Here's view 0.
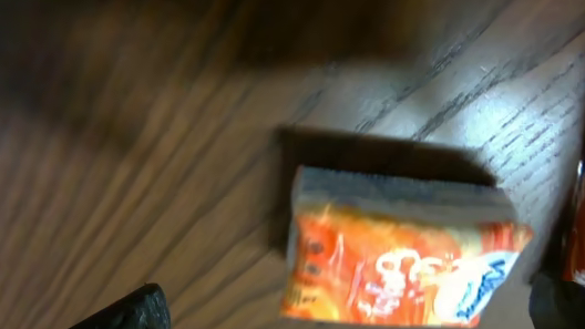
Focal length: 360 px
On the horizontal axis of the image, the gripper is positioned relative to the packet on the left.
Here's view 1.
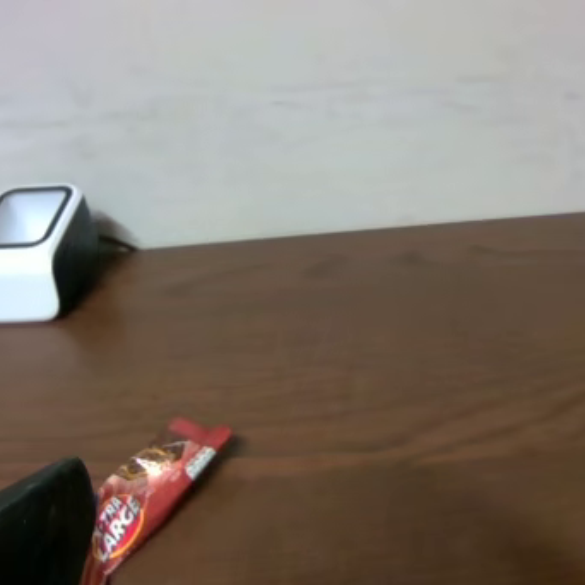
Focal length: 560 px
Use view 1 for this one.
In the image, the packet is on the left.
